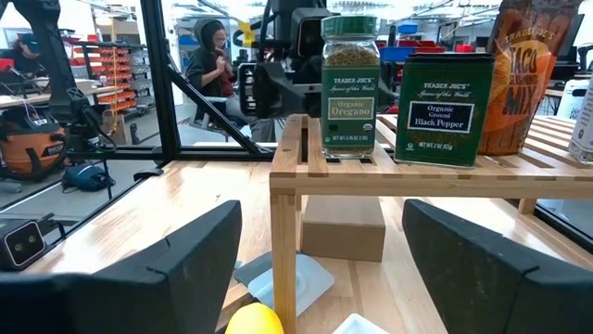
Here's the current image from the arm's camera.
- Suppose the picture is reflected across a vertical line. Would the black lid located at (456, 57) then sit to the right or left of the jar located at (348, 32)?
- Left.
- Asked to hand over the right-hand one of the two as seen in the picture, which would you give, the jar located at (348, 32) or the black lid located at (456, 57)?
- The black lid.
